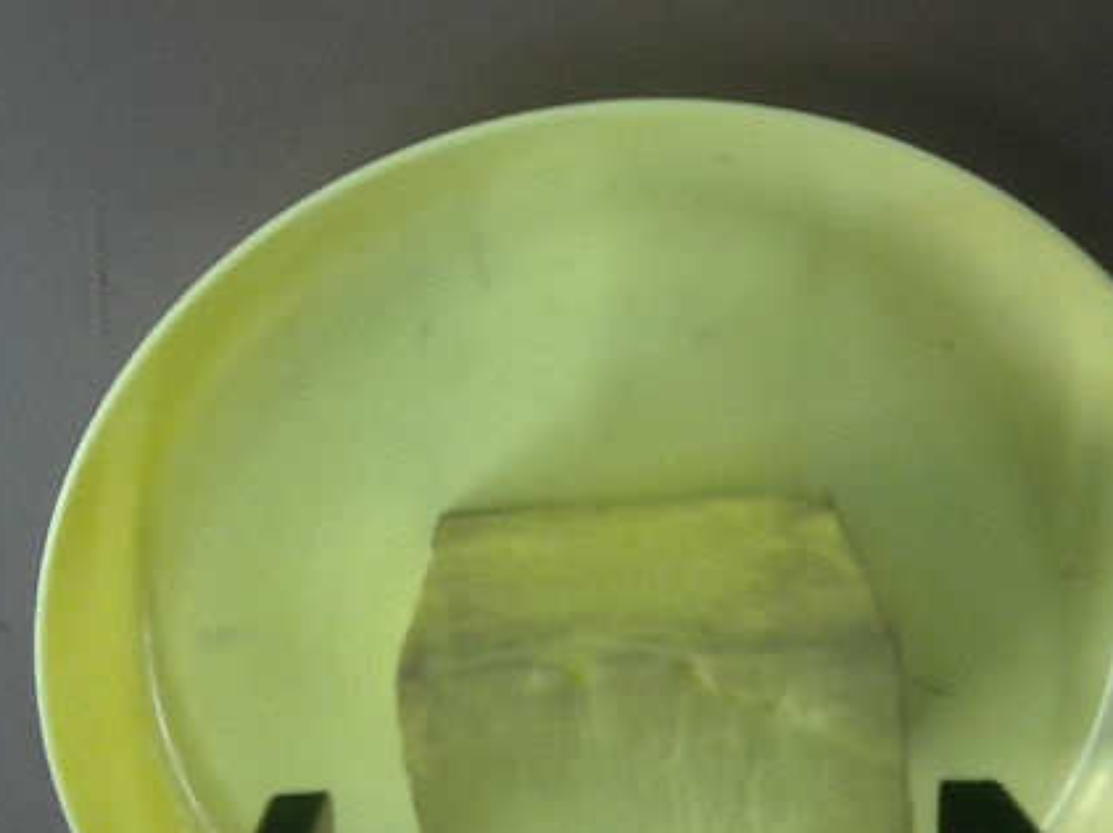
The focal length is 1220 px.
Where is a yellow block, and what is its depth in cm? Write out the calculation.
Pixel: (650, 778)
Edges: (410, 776), (905, 750)
Apparent span = √((905 − 410)² + (776 − 750)²) = 496 px
Physical span ≈ 5.7 cm
Depth = focal length × physical span / apparent span = 1220 × 5.7 / 496 = 14.0 cm
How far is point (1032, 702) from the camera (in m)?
0.206
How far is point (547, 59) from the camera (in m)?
0.177
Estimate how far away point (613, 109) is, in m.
0.160
